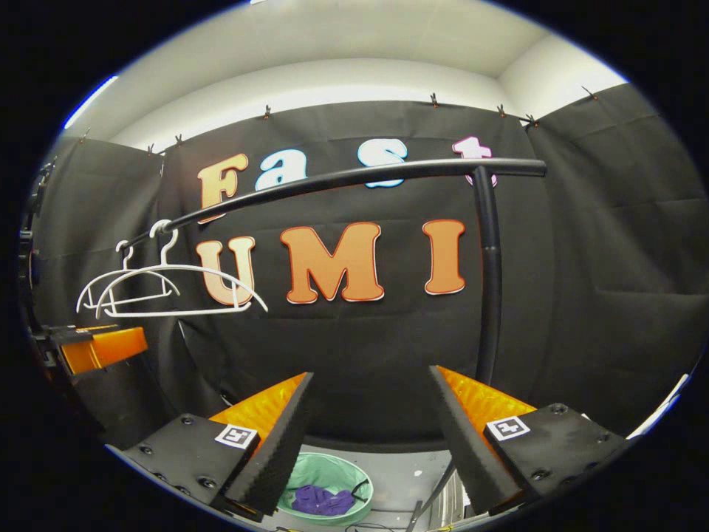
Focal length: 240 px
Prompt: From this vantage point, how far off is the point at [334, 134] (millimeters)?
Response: 883

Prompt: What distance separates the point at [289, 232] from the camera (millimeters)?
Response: 884

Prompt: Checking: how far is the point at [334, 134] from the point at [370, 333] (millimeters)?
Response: 965

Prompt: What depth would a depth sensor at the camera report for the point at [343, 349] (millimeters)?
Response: 895

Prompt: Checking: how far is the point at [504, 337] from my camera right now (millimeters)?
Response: 798

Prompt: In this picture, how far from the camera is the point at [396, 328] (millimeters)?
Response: 871

